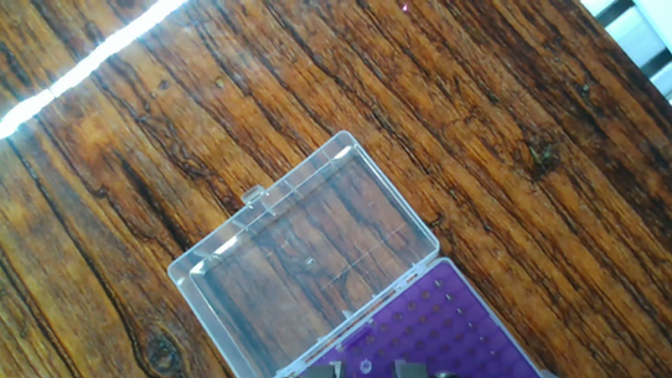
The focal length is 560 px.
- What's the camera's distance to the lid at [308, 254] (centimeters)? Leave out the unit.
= 32.7
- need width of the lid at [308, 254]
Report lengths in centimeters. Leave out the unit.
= 9.1
